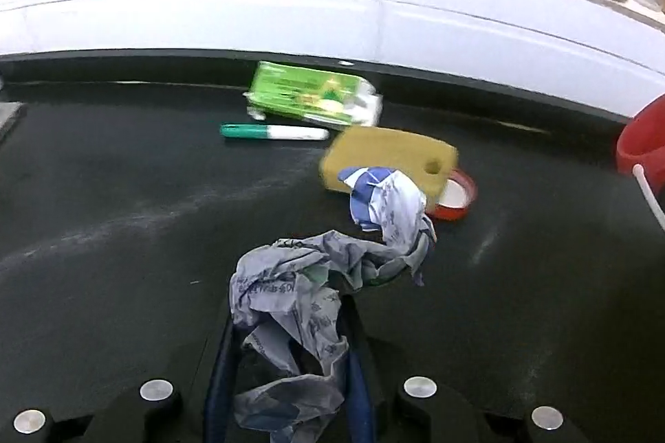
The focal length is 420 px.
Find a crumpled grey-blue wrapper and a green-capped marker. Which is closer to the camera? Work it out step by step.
Crumpled grey-blue wrapper: at (318, 281), depth ≈ 10.5 cm
Green-capped marker: at (274, 133), depth ≈ 39.9 cm
Comparison: 10.5 < 39.9
Closer to the camera: crumpled grey-blue wrapper
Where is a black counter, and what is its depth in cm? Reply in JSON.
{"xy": [75, 242], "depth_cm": 33.3}
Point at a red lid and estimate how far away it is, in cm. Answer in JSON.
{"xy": [455, 195], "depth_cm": 34.4}
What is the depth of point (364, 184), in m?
0.134
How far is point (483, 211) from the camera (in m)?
0.348
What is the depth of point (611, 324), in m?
0.268
